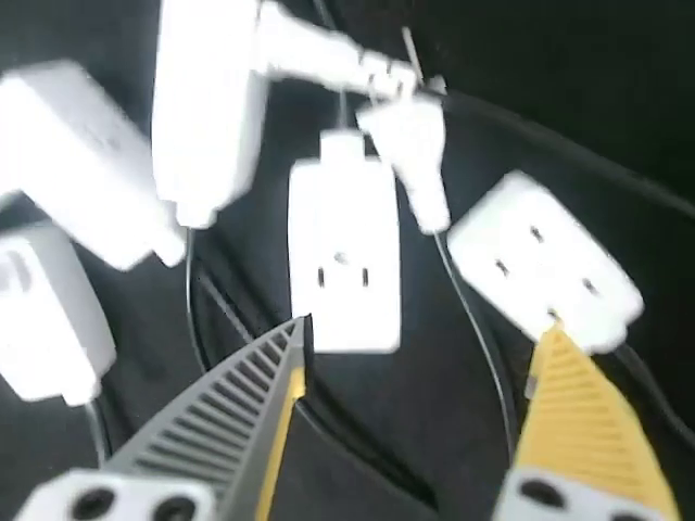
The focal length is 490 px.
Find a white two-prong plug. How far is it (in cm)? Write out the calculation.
Position in the image: (419, 142)
Edges: (395, 98), (433, 234)
Size in the image = √((433 − 395)² + (234 − 98)²) = 141 px
True size ≈ 3.9 cm
Distance = focal length × true size ÷ size in the image = 490 × 3.9 ÷ 141 = 13.6 cm
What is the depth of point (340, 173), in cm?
12.8
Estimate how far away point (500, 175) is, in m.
0.141
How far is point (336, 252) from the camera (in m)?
0.131
